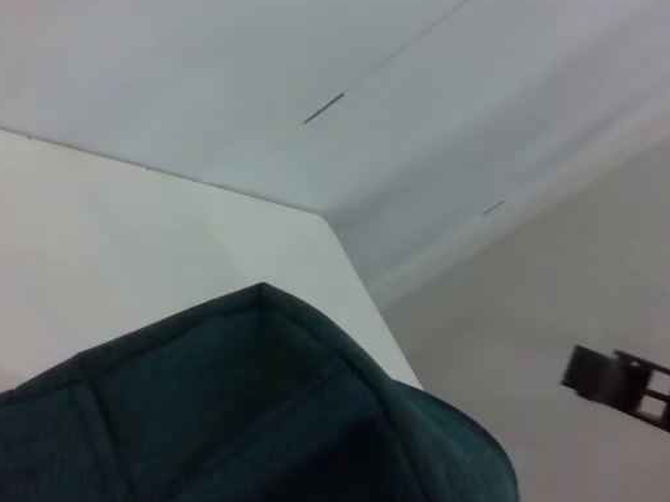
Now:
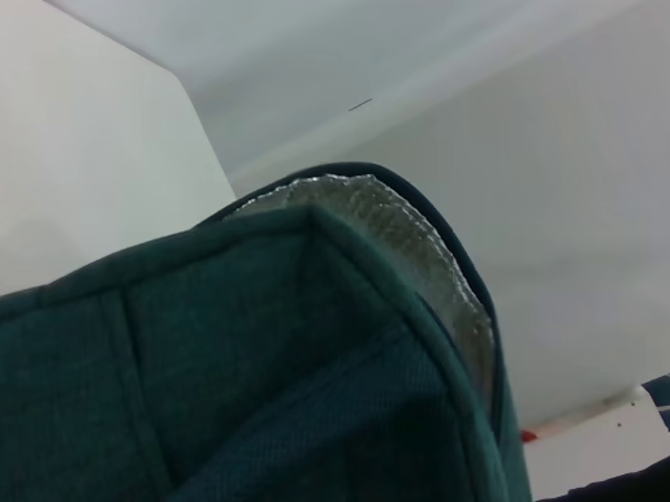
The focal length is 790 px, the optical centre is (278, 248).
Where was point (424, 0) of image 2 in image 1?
[531, 124]
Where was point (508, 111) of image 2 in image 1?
[639, 197]
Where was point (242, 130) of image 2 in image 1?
[381, 245]
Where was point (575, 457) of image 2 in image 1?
out of view
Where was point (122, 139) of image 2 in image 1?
[280, 283]
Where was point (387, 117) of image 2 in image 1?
[517, 215]
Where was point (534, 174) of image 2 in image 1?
out of view
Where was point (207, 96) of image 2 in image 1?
[347, 225]
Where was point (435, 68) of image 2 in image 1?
[556, 170]
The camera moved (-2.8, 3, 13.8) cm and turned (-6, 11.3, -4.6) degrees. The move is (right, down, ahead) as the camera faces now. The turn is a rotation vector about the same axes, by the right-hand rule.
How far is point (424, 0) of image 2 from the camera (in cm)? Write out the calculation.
Same point in image 1: (531, 124)
Lens distortion: small
With the camera's turn undone = (531, 124) rotated by (6, -11.3, 4.6) degrees = (383, 59)
Parallax in y = 59 − 0 = 59 px
Pixels from centre = 59 − 248 = -189 px
Depth = (focal length × move down − pixels from centre × move ahead) ÷ parallax = (790 × 3 − (-189) × 13.8) ÷ 59 = (2370 − (-2608.2)) ÷ 59 = 4978.2 ÷ 59 = 84.4 cm
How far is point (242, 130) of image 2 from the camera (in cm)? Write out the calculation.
Same point in image 1: (381, 245)
Lens distortion: small
With the camera's turn undone = (381, 245) rotated by (6, -11.3, 4.6) degrees = (228, 164)
Parallax in y = 164 − 130 = 34 px
Pixels from centre = 164 − 248 = -84 px
Depth = (focal length × move down − pixels from centre × move ahead) ÷ parallax = (790 × 3 − (-84) × 13.8) ÷ 34 = (2370 − (-1159.2)) ÷ 34 = 3529.2 ÷ 34 = 103.8 cm
